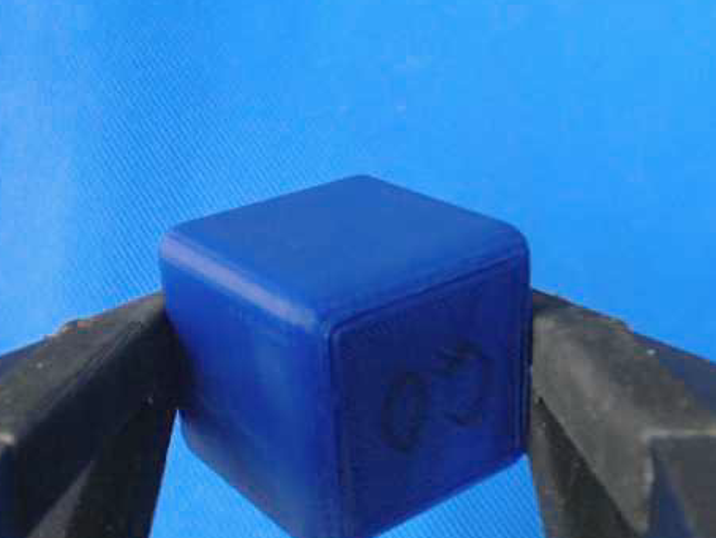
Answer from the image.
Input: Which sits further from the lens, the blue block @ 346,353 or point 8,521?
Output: the blue block @ 346,353
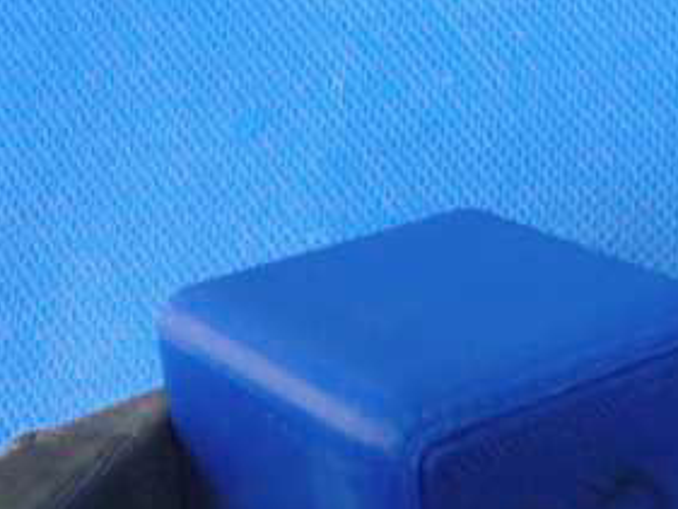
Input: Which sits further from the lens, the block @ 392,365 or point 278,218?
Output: point 278,218
